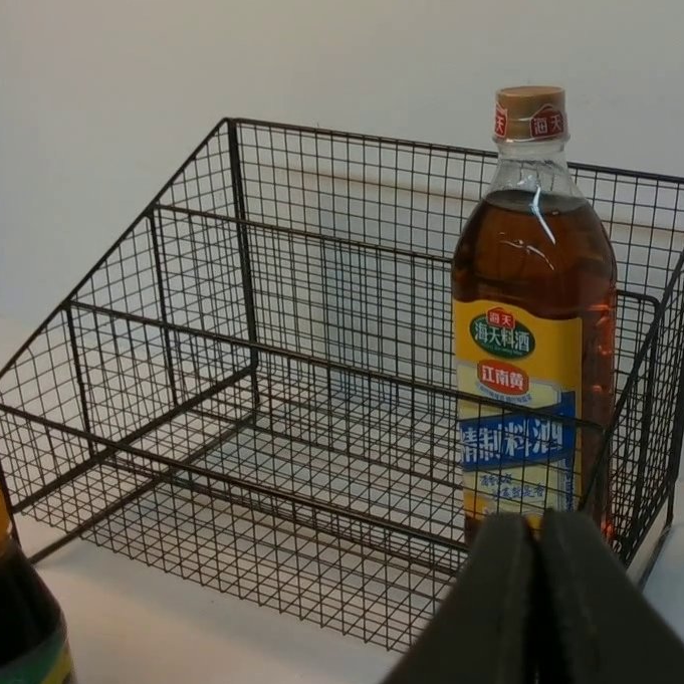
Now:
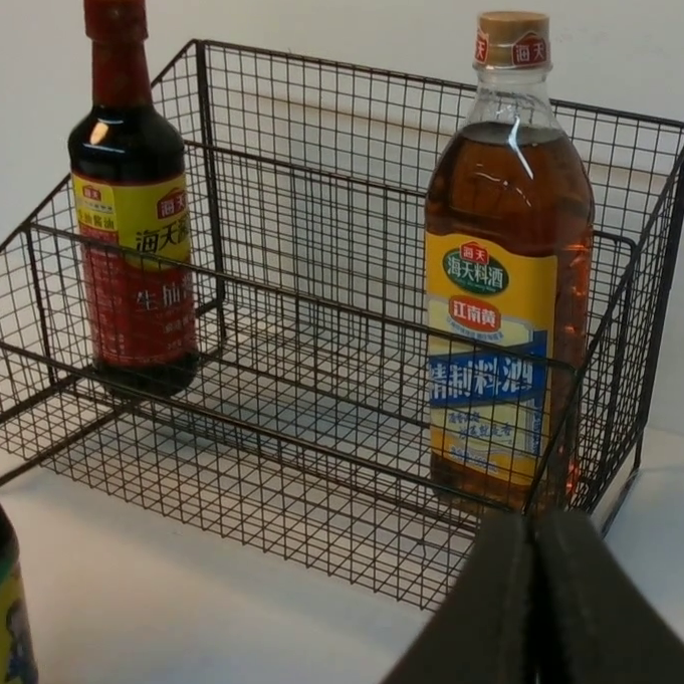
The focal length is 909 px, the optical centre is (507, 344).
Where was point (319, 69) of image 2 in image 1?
[347, 142]
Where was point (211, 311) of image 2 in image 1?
[245, 379]
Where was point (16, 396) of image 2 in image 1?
[57, 470]
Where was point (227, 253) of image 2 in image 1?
[260, 321]
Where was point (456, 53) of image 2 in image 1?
[477, 123]
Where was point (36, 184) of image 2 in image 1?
[78, 262]
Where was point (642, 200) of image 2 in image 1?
[664, 257]
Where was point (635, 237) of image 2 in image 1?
[658, 294]
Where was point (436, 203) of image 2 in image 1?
[462, 270]
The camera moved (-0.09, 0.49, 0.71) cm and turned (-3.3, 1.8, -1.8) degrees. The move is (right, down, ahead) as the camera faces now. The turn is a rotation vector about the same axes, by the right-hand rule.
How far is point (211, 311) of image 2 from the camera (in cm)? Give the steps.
Match in image 1: (245, 379)
Lens distortion: small
Corrected for the turn = (245, 379) rotated by (3.3, -1.8, 1.8) degrees = (214, 318)
Shift in y = 318 − 311 = 7 px, too small to triangulate
Estimated depth ≈ 76.5 cm
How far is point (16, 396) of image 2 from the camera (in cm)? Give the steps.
Match in image 1: (57, 470)
Lens distortion: small
Corrected for the turn = (57, 470) rotated by (3.3, -1.8, 1.8) degrees = (21, 404)
Shift in y = 404 − 396 = 8 px, too small to triangulate
Estimated depth ≈ 66.3 cm
